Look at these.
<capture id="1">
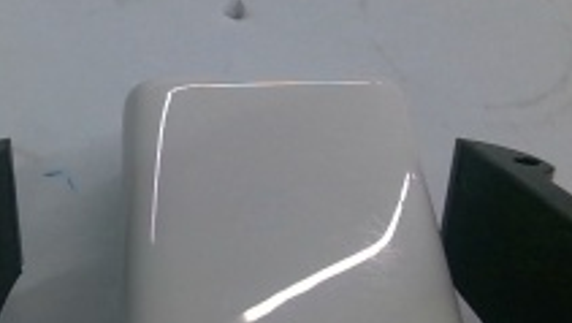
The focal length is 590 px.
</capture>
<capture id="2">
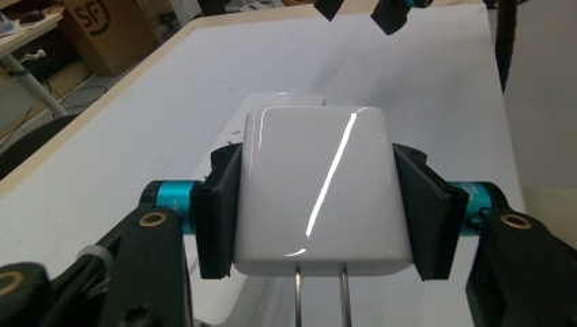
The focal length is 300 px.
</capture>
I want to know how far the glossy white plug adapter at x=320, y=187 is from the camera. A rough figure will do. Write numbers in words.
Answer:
Three inches.
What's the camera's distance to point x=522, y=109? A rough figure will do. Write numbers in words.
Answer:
Forty-one inches.
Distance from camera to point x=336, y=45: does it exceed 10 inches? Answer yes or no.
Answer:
Yes.
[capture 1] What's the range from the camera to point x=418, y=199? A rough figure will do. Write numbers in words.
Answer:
Three inches.
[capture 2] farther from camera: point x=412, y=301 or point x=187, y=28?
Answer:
Point x=187, y=28.
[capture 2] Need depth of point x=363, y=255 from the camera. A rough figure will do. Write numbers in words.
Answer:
Three inches.
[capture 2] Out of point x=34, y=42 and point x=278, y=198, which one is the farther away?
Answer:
Point x=34, y=42.
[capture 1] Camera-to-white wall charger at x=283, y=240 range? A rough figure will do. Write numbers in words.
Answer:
Three inches.
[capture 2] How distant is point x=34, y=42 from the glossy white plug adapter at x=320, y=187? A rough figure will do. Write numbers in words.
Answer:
One hundred nine inches.
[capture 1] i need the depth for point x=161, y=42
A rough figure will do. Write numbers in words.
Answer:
Five inches.
